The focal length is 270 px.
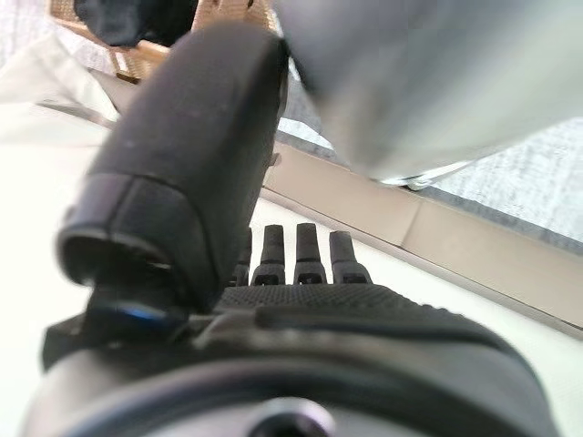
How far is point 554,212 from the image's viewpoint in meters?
0.52

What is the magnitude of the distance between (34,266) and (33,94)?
0.36 metres

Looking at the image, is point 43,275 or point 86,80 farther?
point 86,80

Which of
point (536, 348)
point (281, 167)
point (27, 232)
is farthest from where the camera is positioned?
point (281, 167)

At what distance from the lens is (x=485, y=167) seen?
0.54m

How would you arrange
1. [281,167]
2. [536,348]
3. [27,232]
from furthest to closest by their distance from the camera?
1. [281,167]
2. [27,232]
3. [536,348]

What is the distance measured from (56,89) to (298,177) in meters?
0.48

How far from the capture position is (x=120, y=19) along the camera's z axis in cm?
47.8

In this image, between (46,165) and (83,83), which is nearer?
(46,165)

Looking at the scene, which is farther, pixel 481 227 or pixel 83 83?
pixel 83 83

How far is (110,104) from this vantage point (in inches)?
21.30

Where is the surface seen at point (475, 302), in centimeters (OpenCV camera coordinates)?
(20.5, 8.6, 27.6)

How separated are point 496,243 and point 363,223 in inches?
6.87

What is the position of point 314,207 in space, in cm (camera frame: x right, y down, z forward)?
(7.2, -1.6, 43.6)

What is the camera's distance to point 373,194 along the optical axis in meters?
0.43

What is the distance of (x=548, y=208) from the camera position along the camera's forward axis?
0.52 m

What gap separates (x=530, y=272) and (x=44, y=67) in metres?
0.91

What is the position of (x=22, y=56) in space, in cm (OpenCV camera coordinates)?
(-51.6, -33.4, 56.9)

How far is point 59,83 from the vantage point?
0.54 meters

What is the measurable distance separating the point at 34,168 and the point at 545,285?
678 mm

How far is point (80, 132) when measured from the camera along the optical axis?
41.5 centimetres

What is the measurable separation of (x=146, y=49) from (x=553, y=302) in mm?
731

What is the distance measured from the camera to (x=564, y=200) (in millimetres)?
510
